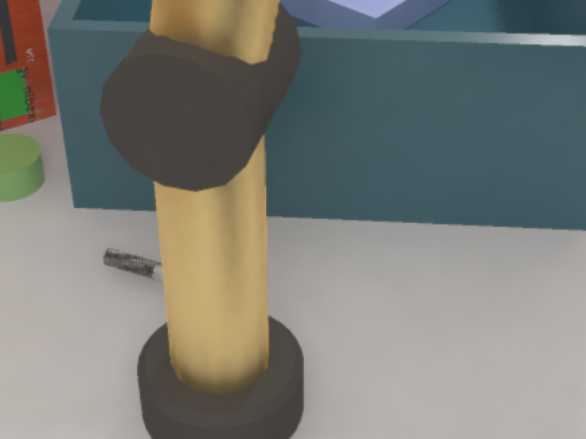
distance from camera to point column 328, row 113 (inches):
23.9
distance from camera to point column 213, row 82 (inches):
15.1
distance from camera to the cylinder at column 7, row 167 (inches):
25.9
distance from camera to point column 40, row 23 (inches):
27.3
